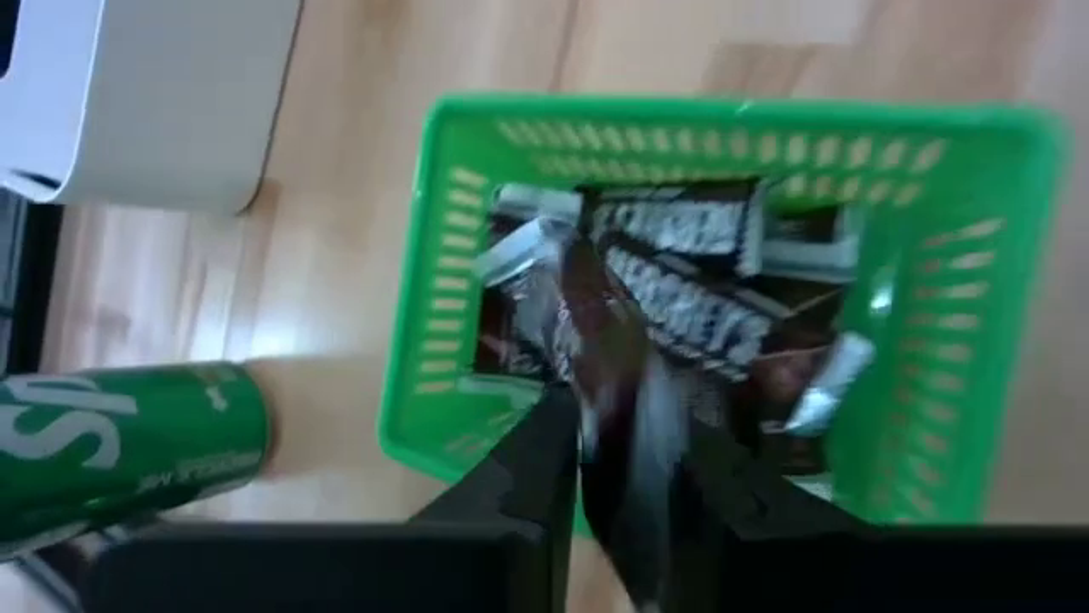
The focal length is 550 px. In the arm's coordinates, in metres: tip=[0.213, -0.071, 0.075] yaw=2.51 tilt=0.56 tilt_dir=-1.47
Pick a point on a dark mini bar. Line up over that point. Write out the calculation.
Dark mini bar: at (599, 348)
Spot straight below the gripper: (678, 378)
Error right in the picture ≈ 0.006 m, after correcting for the viewing angle (in raw pixels, the point is left of the landing spot)
Error up in the picture ≈ 0.012 m
Picture right, in the arm's axes = (cos(yaw), sin(yaw)) = (cos(2.51), sin(2.51)) = (-0.807, 0.590)
Picture up, in the arm's axes = (-sin(yaw), cos(yaw)) = (-0.590, -0.807)
Move = error right · picture right + error up · picture up = 0.006 · (-0.807, 0.590) + 0.012 · (-0.590, -0.807) = (-0.012, -0.006) m
Target = tip + move = (0.213, -0.071) + (-0.012, -0.006) = (0.201, -0.077) m
Distance to move = √((-0.012)² + (-0.006)²) = 0.013 m
Already lined up (within 0.02 m)? 0.013 < 0.02, so yes
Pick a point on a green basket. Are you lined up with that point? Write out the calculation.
Green basket: at (460, 307)
Spot straight below the gripper: (678, 378)
Error right in the picture ≈ -0.067 m
Error up in the picture ≈ 0.025 m
Picture right, in the arm's axes = (cos(yaw), sin(yaw)) = (cos(2.51), sin(2.51)) = (-0.807, 0.590)
Picture up, in the arm's axes = (-sin(yaw), cos(yaw)) = (-0.590, -0.807)
Move = error right · picture right + error up · picture up = -0.067 · (-0.807, 0.590) + 0.025 · (-0.590, -0.807) = (0.039, -0.060) m
Target = tip + move = (0.213, -0.071) + (0.039, -0.060) = (0.252, -0.131) m
Distance to move = √(0.039² + (-0.060)²) = 0.072 m
Lined up (within 0.02 m)? 0.072 ≥ 0.02, so no
